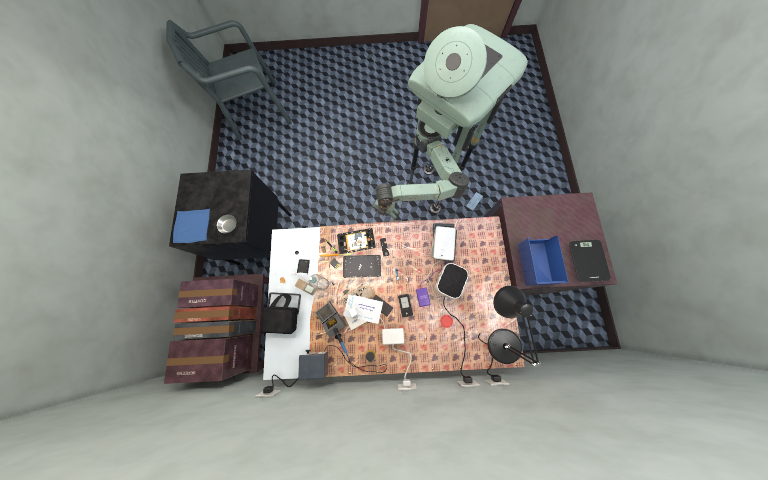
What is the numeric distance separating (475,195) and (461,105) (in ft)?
4.439

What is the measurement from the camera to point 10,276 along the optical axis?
3.766ft

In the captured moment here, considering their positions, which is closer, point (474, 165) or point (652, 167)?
point (652, 167)

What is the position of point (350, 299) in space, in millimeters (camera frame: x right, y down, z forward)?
(-179, 318, 1462)

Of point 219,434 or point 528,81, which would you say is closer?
point 219,434

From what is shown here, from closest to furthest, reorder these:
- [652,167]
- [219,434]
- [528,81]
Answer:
[219,434] → [652,167] → [528,81]

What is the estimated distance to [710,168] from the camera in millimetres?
1392

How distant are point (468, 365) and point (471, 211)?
1.391 m

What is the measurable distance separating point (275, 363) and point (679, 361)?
217.6 centimetres

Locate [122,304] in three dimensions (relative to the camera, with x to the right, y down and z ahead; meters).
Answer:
(-1.549, 0.382, 1.621)

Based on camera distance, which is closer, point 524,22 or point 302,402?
point 302,402

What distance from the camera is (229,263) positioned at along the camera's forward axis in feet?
7.651

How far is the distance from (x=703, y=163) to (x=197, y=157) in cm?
340.6

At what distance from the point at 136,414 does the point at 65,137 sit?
138.9 centimetres

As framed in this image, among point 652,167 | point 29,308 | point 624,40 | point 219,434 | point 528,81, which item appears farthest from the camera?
point 528,81

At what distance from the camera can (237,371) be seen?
5.118 ft

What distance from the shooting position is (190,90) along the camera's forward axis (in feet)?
7.576

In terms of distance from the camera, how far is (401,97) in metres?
2.735

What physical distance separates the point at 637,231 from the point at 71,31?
3496mm

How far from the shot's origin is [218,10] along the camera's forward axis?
2551 millimetres

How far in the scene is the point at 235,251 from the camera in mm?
1805

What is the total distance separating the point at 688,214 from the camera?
1.505 m

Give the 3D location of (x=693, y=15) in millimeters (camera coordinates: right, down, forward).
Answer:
(1617, -1173, 1429)
